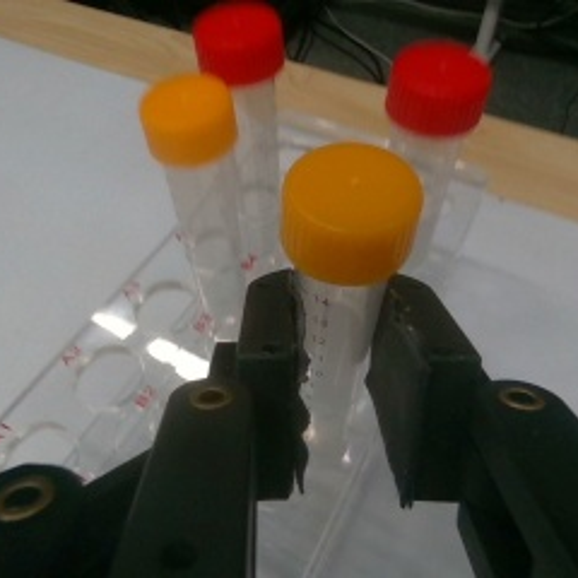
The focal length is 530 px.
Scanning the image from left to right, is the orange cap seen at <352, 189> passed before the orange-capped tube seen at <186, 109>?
no
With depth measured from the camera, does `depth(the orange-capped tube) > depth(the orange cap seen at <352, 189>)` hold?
yes
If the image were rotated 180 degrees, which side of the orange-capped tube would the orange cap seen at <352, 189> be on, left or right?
left
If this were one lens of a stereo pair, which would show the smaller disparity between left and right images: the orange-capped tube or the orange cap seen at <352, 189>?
the orange-capped tube
